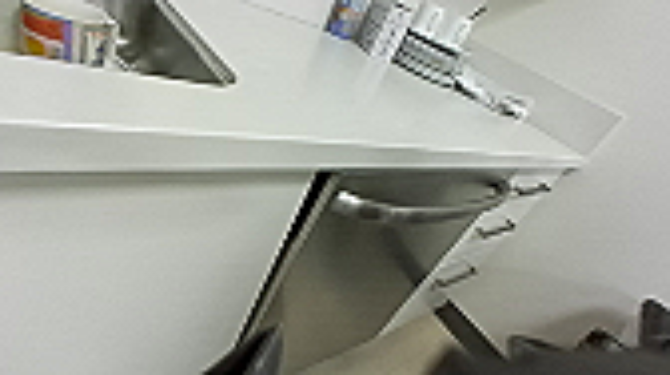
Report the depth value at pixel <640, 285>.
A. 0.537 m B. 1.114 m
B
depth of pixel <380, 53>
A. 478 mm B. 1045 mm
B
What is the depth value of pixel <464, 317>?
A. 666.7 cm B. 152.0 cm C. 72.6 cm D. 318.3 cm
B
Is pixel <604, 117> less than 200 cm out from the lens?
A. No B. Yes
B
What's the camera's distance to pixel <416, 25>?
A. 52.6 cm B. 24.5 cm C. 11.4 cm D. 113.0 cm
D
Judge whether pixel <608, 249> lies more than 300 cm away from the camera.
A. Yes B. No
B
